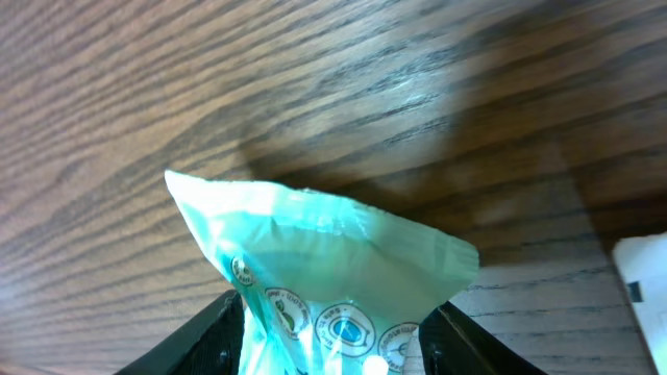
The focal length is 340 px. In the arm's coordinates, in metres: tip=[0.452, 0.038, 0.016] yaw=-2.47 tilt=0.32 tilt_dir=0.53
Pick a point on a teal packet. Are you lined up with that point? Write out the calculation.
Teal packet: at (341, 271)
Where the gripper would land: (329, 310)
Error right in the image ≈ 0.003 m
Error up in the image ≈ 0.015 m
Image right, in the arm's axes = (cos(yaw), sin(yaw)) = (cos(-2.47), sin(-2.47)) = (-0.783, -0.622)
Image up, in the arm's axes = (-sin(yaw), cos(yaw)) = (0.622, -0.783)
Move = error right * image right + error up * image up = 0.003 * (-0.783, -0.622) + 0.015 * (0.622, -0.783) = (0.007, -0.014) m
Goal = tip + move = (0.452, 0.038) + (0.007, -0.014) = (0.459, 0.024) m
Distance to move = sqrt(0.007^2 + (-0.014)^2) = 0.016 m
Lined up (within 0.02 m)? 0.016 < 0.02, so yes
